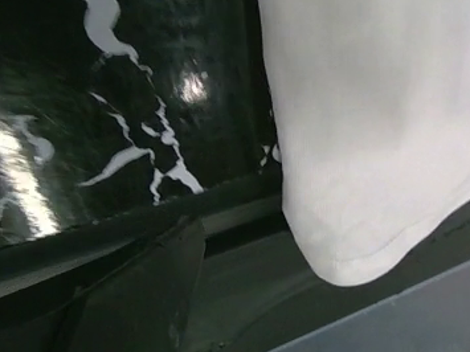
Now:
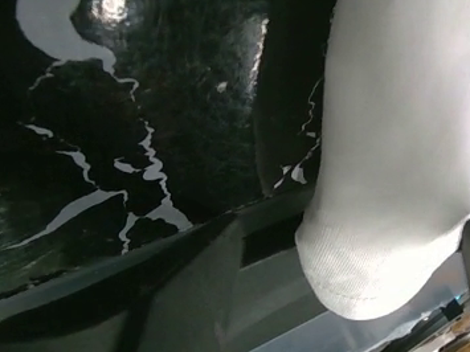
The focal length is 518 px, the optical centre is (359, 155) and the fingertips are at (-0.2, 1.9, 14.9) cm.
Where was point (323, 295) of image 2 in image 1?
[312, 262]
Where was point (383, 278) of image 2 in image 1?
[351, 230]
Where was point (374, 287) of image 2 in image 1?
[346, 244]
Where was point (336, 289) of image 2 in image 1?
[317, 251]
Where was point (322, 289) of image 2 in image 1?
[308, 253]
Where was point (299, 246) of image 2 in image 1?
[286, 216]
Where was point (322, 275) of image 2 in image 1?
[302, 237]
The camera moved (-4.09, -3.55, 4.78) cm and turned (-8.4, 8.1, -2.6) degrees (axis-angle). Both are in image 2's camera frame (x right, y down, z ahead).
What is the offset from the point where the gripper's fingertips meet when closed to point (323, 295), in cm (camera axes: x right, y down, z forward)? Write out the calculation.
In image 1: (312, 262)
Lens distortion: small
With the camera's turn undone = (312, 262) rotated by (8.4, -8.1, 2.6) degrees = (235, 182)
Parallax in y = 182 − 295 = -113 px
Pixels from centre = 182 − 155 = 27 px
Depth = (focal length × move down − pixels from centre × move ahead) ÷ parallax = (518 × (-3.55) − 27 × 4.78) ÷ (-113) = (-1838.9 − 129.06) ÷ (-113) = -1967.96 ÷ (-113) = 17.4 cm
Right of the camera = (x − centre x) × depth ÷ focal length = (323 − 359) × 17.4 ÷ 518 = -1.2 cm
Down from the camera = (y − centre y) × depth ÷ focal length = (295 − 155) × 17.4 ÷ 518 = 4.7 cm
From the fingertips = (right, down, depth) − fingertips = (-1.2, 4.7, 17.4) − (-0.2, 1.9, 14.9) = (-1.0, 2.8, 2.5) cm
If I closed now, would that point be between the fingertips? no
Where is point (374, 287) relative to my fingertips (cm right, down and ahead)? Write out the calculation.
In image 1: (346, 244)
Lens distortion: small
With the camera's turn undone = (346, 244) rotated by (8.4, -8.1, 2.6) degrees = (270, 165)
Parallax in y = 165 − 287 = -122 px
Pixels from centre = 165 − 155 = 10 px
Depth = (focal length × move down − pixels from centre × move ahead) ÷ parallax = (518 × (-3.55) − 10 × 4.78) ÷ (-122) = (-1838.9 − 47.8) ÷ (-122) = -1886.7 ÷ (-122) = 15.5 cm
Right of the camera = (x − centre x) × depth ÷ focal length = (374 − 359) × 15.5 ÷ 518 = 0.4 cm
Down from the camera = (y − centre y) × depth ÷ focal length = (287 − 155) × 15.5 ÷ 518 = 3.9 cm
From the fingertips = (right, down, depth) − fingertips = (0.4, 3.9, 15.5) − (-0.2, 1.9, 14.9) = (0.6, 2.0, 0.6) cm
If I closed now, would that point be between the fingertips? maybe
